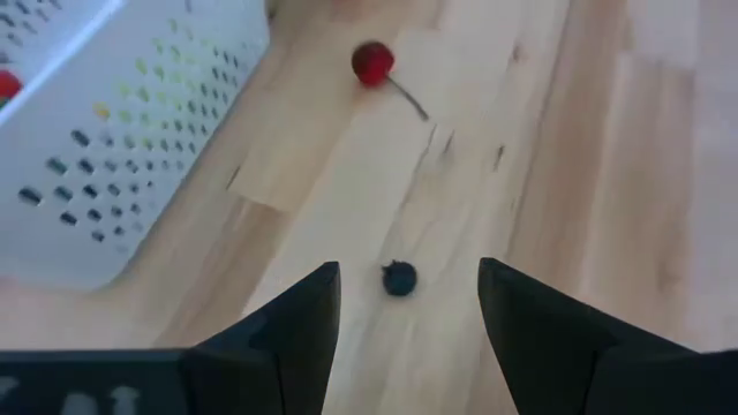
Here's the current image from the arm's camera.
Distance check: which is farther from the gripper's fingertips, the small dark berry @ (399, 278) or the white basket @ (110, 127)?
white basket
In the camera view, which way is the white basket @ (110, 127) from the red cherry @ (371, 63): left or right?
left
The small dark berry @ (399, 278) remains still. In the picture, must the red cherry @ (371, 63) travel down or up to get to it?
down
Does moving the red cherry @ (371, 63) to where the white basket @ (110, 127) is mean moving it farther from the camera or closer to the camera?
closer
